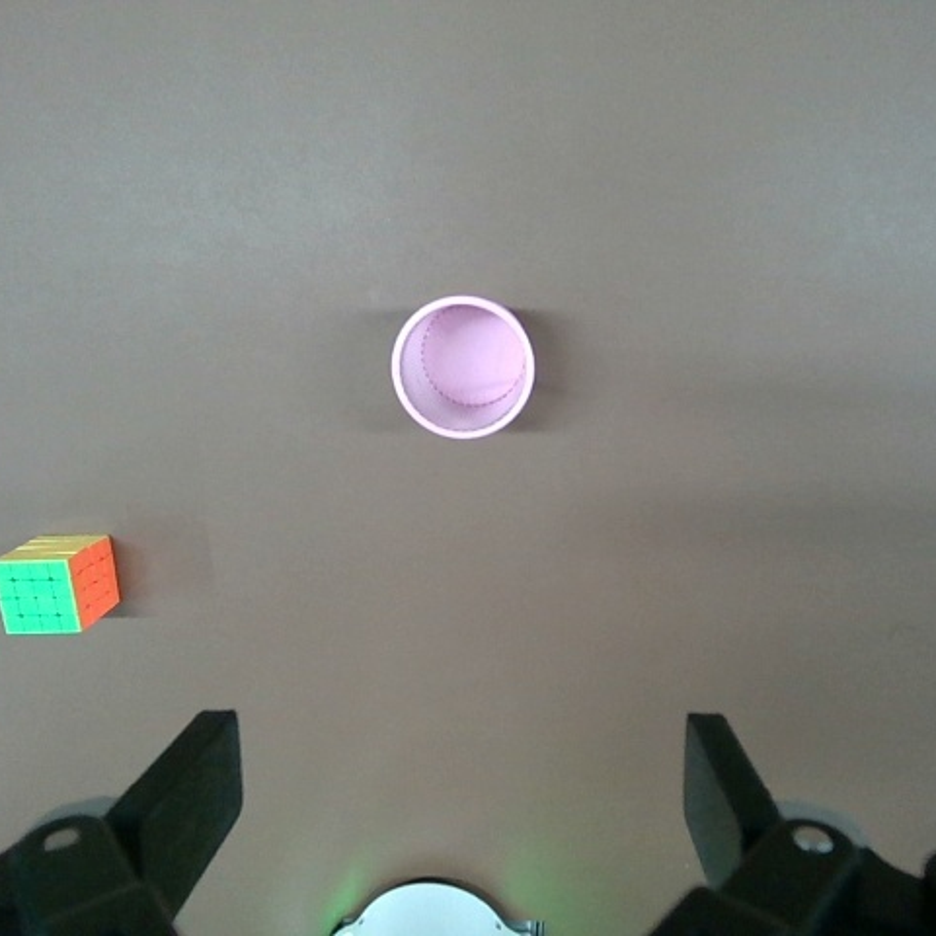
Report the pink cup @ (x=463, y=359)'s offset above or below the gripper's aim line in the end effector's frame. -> 11.3 cm up
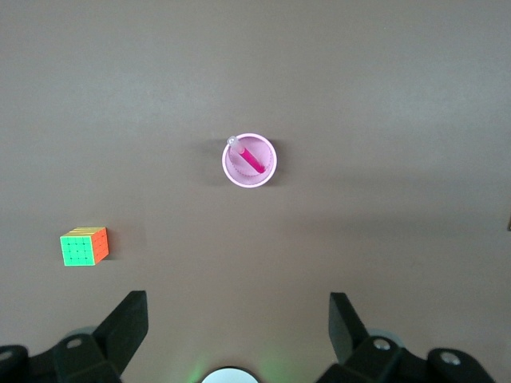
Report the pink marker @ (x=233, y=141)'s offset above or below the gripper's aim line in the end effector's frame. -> 11.8 cm up
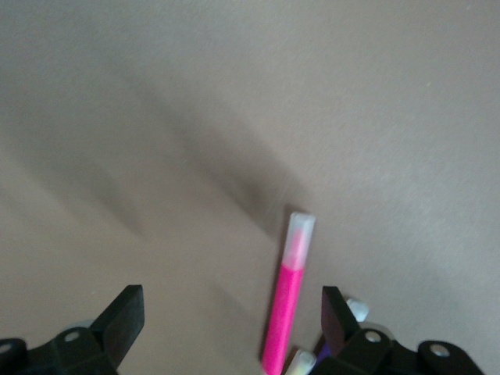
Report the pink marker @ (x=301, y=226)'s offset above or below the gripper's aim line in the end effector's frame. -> 3.7 cm up
